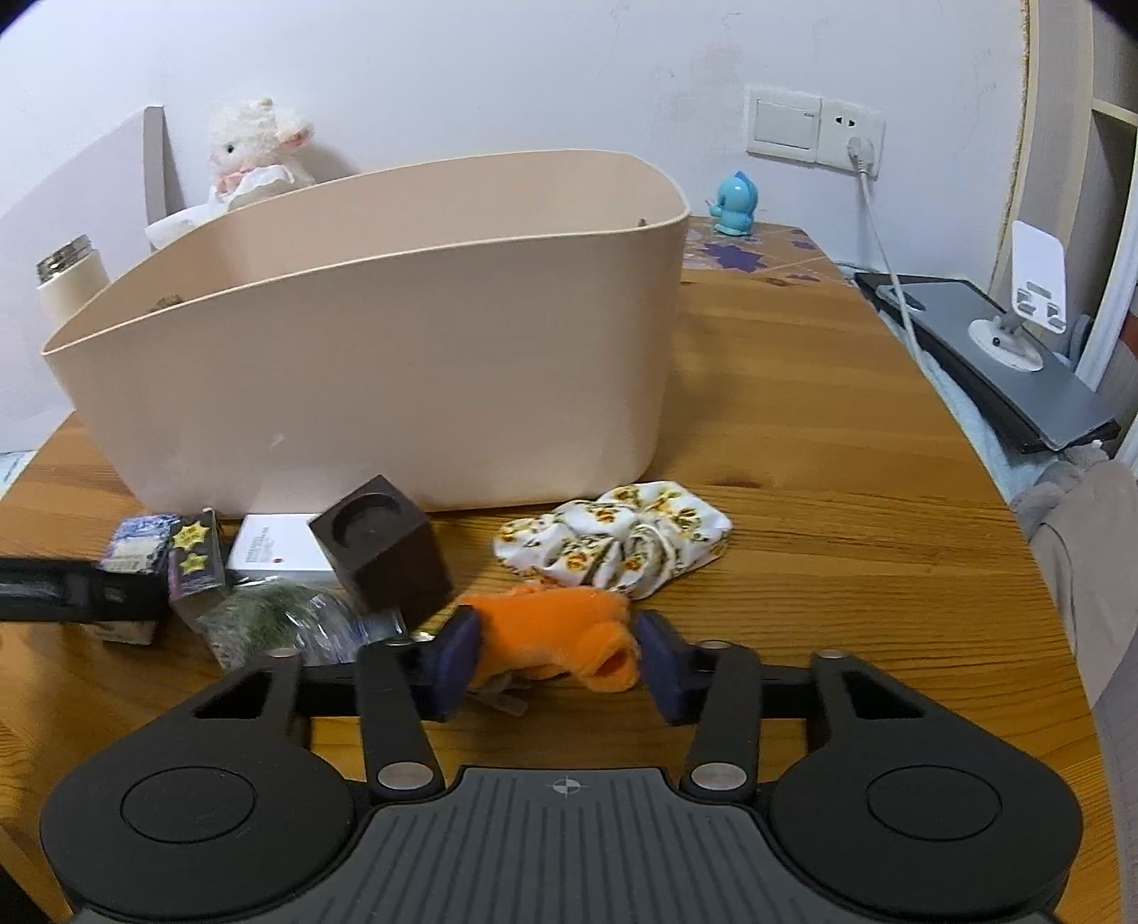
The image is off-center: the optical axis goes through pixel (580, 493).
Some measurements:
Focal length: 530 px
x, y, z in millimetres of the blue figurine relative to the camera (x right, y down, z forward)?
(175, -307, 465)
